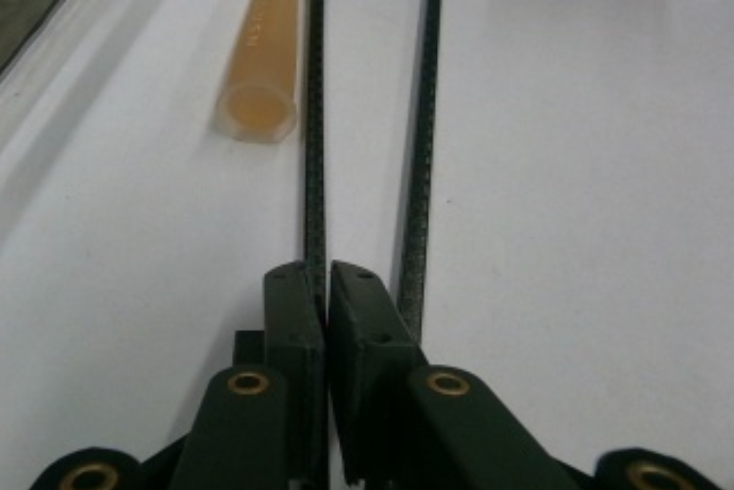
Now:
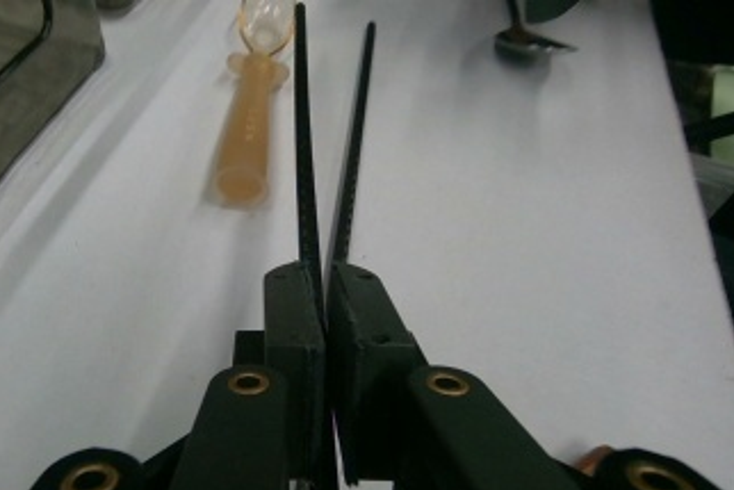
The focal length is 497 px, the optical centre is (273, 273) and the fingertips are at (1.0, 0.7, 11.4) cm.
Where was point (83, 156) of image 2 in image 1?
[72, 82]
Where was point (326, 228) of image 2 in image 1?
[396, 166]
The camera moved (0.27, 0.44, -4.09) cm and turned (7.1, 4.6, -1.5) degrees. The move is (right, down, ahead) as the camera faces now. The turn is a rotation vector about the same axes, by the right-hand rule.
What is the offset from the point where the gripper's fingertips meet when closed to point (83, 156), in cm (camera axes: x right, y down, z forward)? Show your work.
Same point in image 1: (72, 82)
Lens distortion: small
Corrected for the turn = (72, 82) rotated by (-7.1, -4.6, 1.5) degrees = (37, 139)
Shift in x = 37 - 83 = -46 px
Pixels from centre = 37 - 273 = -236 px
Depth = (focal length * move right - pixels from centre * move ahead) / shift = (497 * 0.27 - (-236) * (-4.09)) / (-46) = (134.19 - 965.24) / (-46) = -831.05 / (-46) = 18.1 cm
Right of the camera = (x - centre x) * depth / focal length = (83 - 273) * 18.1 / 497 = -6.9 cm
Down from the camera = (y - centre y) * depth / focal length = (156 - 273) * 18.1 / 497 = -4.3 cm
From the fingertips = (right, down, depth) - fingertips = (-6.9, -4.3, 18.1) - (1.0, 0.7, 11.4) = (-7.9, -5.0, 6.7) cm
Between the fingers? no
